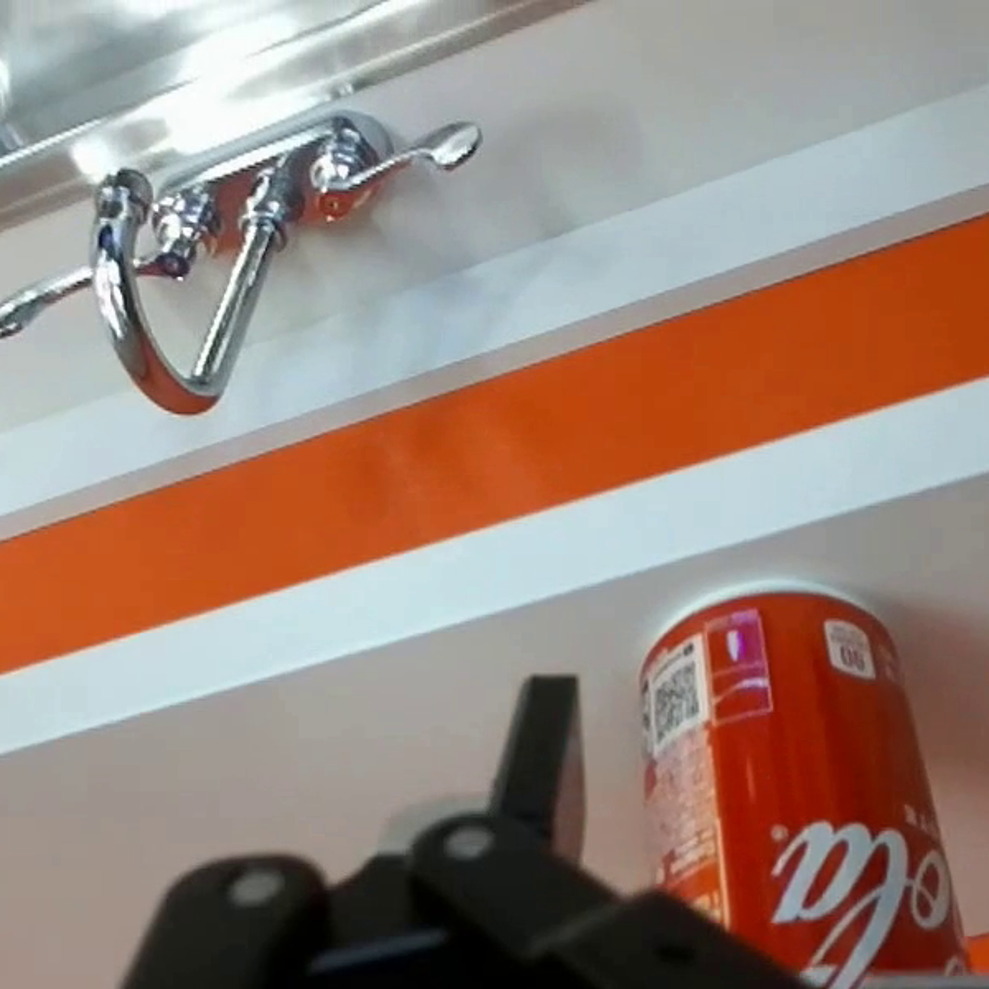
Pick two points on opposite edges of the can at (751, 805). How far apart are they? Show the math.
Physical span ~ 5.5 cm
Endpoints: (651, 828), (924, 767)
Span in pixels = sqrt((924 - 651)**2 + (828 - 767)**2) = 280 px
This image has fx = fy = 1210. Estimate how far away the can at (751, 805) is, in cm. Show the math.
Depth = focal length * physical span / span in pixels = 1210 * 5.5 / 280 = 23.8 cm
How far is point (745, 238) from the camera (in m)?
0.67
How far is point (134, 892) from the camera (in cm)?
32.1
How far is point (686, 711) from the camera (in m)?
0.24
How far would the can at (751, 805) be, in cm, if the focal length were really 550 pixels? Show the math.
Depth = focal length * physical span / span in pixels = 550 * 5.5 / 280 = 10.8 cm
